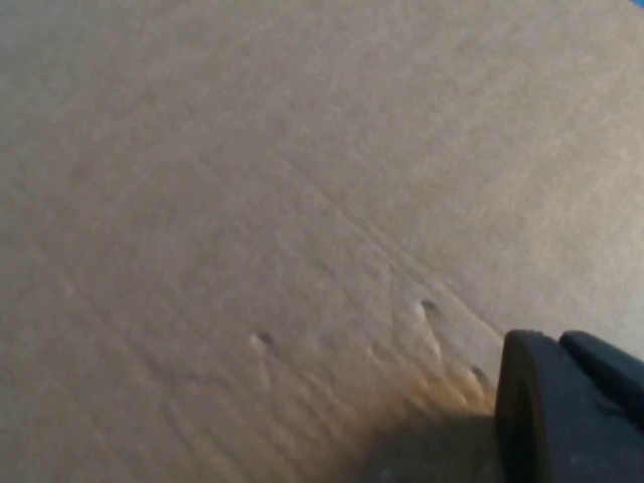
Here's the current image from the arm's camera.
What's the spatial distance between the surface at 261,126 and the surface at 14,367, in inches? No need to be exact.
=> Looks like 3 in.
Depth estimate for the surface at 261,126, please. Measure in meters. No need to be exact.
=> The camera is 0.17 m from the surface at 261,126.
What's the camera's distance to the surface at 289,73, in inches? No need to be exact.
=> Depth: 7 in.
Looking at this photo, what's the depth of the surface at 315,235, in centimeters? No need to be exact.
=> The surface at 315,235 sits about 15 cm away.
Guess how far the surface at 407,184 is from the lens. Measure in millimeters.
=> The depth is 168 mm.
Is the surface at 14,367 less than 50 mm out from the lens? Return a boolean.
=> False
